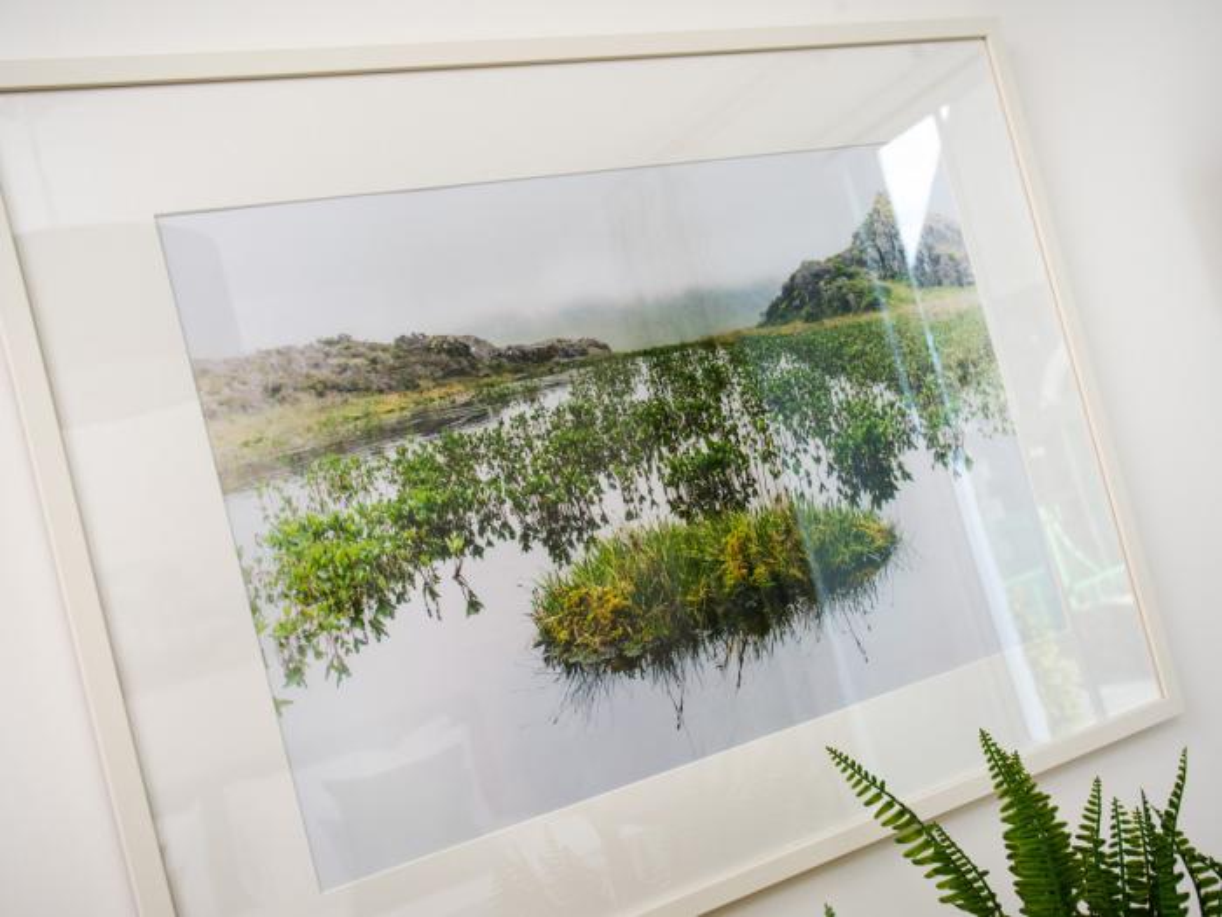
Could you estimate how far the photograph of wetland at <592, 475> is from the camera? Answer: 99.0 cm
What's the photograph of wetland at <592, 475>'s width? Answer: 48.0 cm
